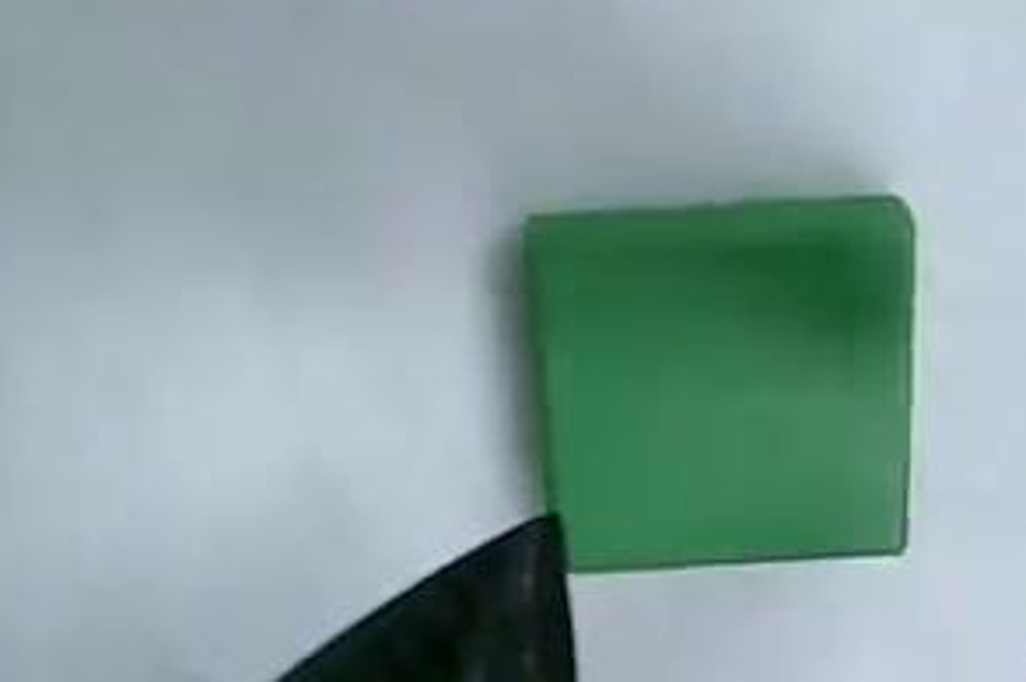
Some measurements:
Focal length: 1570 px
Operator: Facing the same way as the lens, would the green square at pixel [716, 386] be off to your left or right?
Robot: right
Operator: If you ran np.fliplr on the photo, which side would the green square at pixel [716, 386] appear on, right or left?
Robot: left
